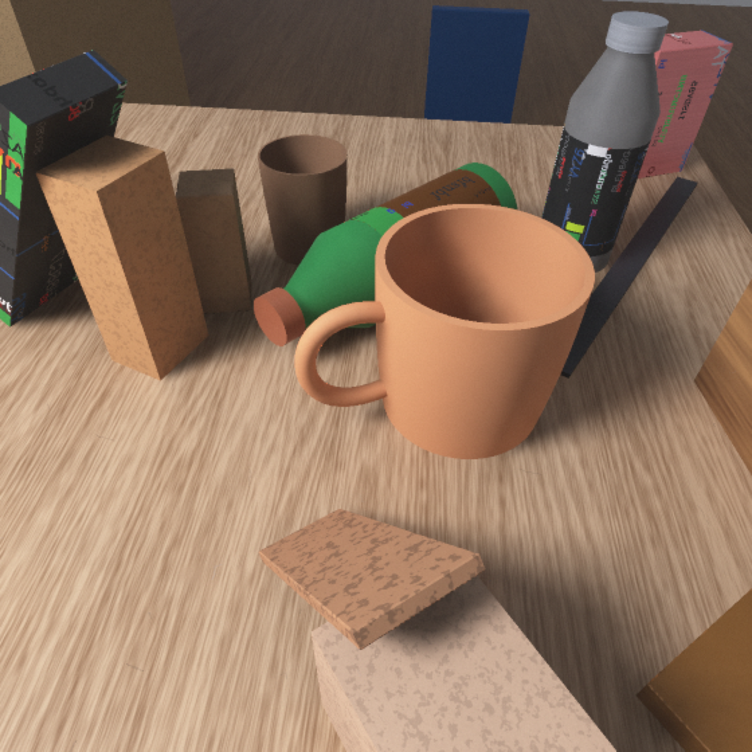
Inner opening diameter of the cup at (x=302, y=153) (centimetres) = 5.5
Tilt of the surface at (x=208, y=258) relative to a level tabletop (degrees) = 90
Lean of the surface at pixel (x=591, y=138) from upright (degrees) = 0
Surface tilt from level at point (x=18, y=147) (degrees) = 89
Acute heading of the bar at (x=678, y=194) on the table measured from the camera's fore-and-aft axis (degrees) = 34
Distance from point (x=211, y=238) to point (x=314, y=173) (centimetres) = 7.8
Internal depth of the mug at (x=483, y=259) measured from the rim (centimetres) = 8.9
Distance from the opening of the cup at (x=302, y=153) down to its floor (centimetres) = 6.3
